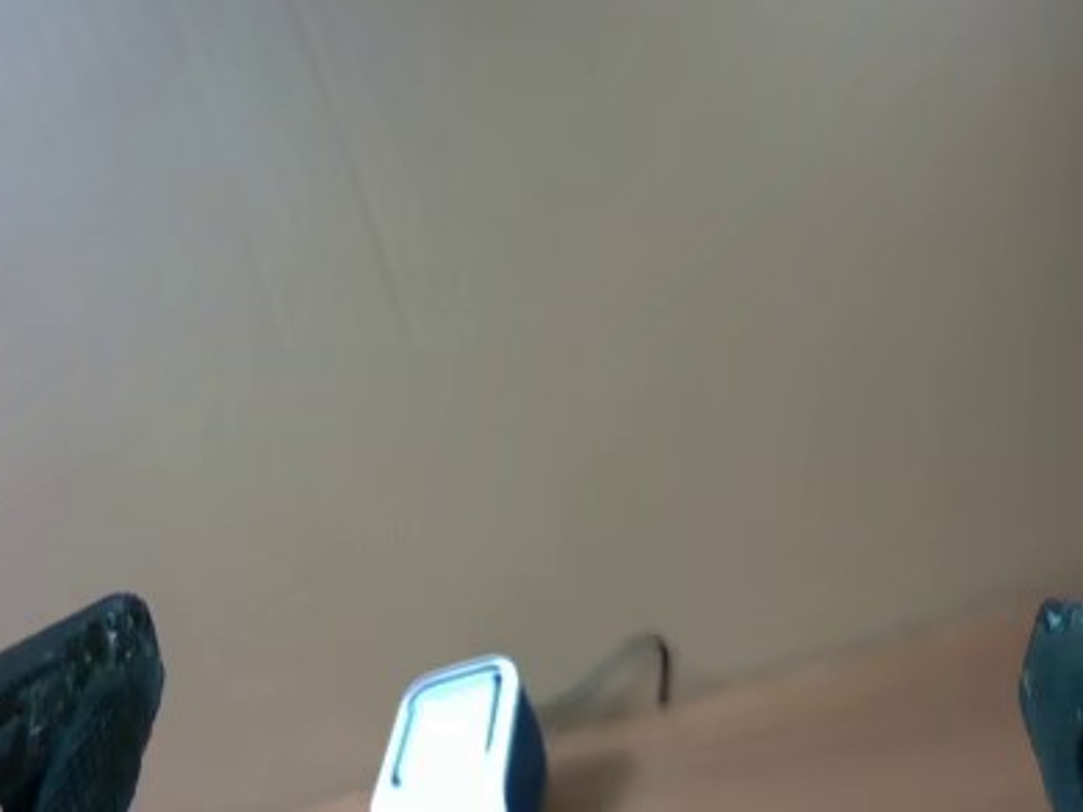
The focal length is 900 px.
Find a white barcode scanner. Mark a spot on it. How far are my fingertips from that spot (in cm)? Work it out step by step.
Where the fingertips would meet: at (590, 642), depth ≈ 9.5 cm
White barcode scanner: at (463, 766), depth ≈ 53.9 cm
Forward = object depth - fingertip depth = 53.9 - 9.5 = 44.4 cm
Right of the fingertips ≈ -7.7 cm
Down from the fingertips ≈ 23.9 cm
Straight-line distance = sqrt(forward^2 + right^2 + down^2) = sqrt(44.4^2 + (-7.7)^2 + 23.9^2) = 51.0 cm
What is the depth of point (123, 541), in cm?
71.9
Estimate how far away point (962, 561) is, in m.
0.617
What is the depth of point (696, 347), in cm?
63.3
